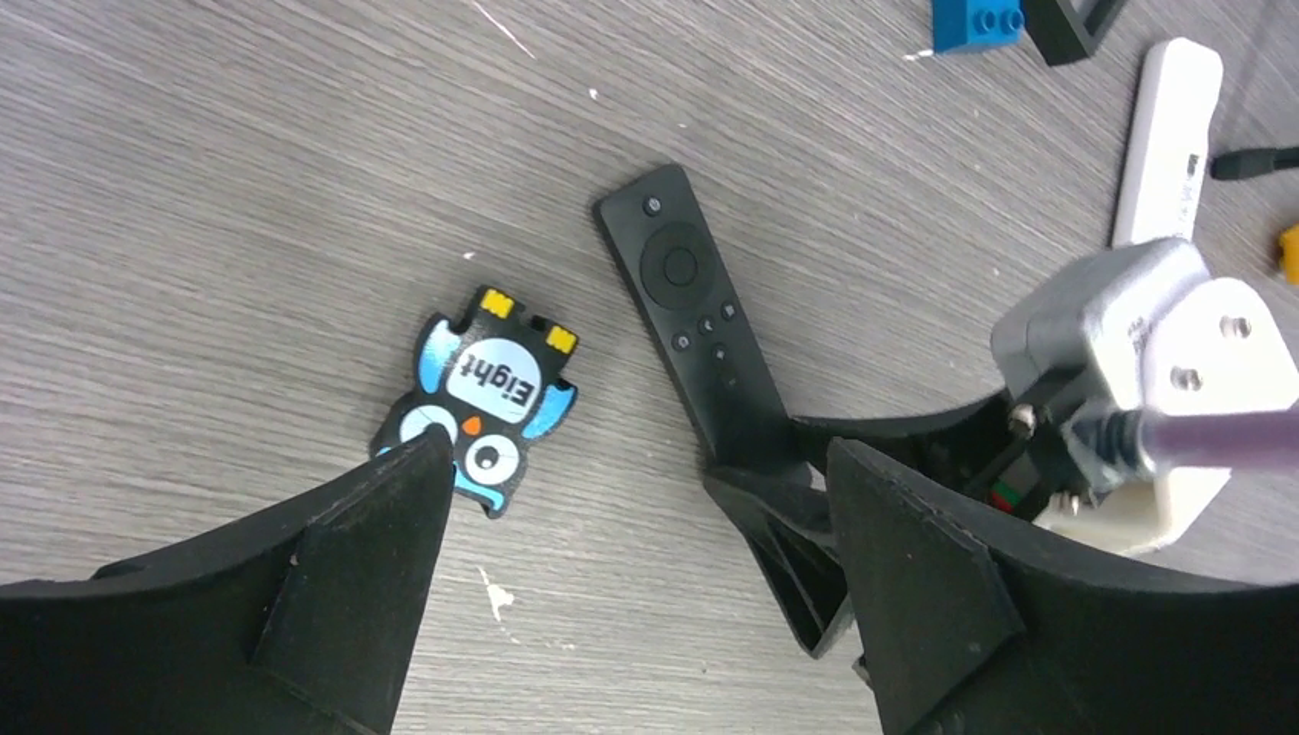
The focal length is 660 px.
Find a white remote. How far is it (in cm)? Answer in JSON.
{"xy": [1178, 88], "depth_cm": 34.5}
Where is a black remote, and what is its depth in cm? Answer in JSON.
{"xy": [651, 222], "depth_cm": 23.9}
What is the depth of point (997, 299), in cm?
33.7
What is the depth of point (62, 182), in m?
0.178
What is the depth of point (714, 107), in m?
0.255
